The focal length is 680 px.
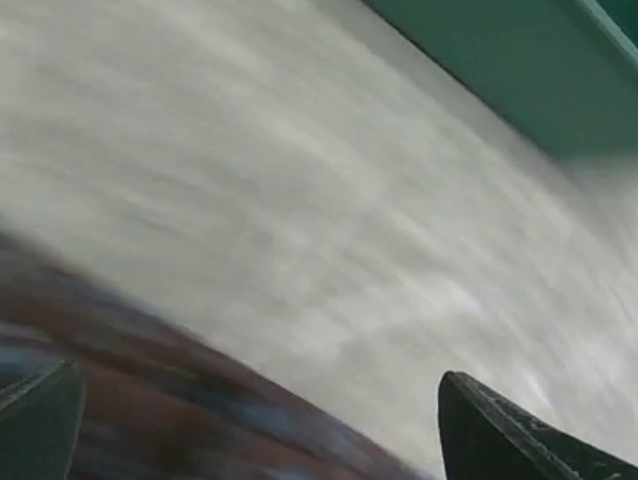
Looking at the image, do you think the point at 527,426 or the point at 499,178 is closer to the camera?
the point at 527,426

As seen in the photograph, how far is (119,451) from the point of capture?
0.216 metres

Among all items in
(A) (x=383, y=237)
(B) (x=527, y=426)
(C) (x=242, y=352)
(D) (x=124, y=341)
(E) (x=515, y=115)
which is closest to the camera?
(B) (x=527, y=426)

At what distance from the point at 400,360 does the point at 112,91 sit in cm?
15.9

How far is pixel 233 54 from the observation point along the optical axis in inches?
9.69

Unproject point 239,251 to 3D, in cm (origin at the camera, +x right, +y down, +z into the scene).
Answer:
(-2.9, 0.4, 24.6)

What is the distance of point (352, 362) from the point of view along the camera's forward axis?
27.6 cm

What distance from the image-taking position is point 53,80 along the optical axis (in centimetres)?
20.8

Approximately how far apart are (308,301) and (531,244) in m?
0.138

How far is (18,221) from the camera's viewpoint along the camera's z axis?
0.658ft

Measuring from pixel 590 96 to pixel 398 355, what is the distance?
12.8 cm

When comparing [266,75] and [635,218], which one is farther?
[635,218]

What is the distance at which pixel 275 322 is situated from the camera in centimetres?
25.4

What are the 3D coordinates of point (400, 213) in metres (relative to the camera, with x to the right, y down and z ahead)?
(0.034, -0.011, 0.293)

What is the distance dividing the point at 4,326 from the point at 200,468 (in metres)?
0.085

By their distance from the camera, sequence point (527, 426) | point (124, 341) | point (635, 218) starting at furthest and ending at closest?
point (635, 218), point (124, 341), point (527, 426)

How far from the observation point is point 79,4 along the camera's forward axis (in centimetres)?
21.4

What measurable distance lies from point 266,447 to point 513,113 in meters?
0.184

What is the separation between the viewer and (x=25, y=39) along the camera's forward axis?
8.02 inches

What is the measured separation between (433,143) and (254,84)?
0.092 meters

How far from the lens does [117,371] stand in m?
0.217

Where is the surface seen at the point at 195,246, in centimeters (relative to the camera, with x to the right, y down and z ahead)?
(-4.3, 0.2, 23.6)

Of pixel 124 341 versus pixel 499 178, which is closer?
pixel 124 341
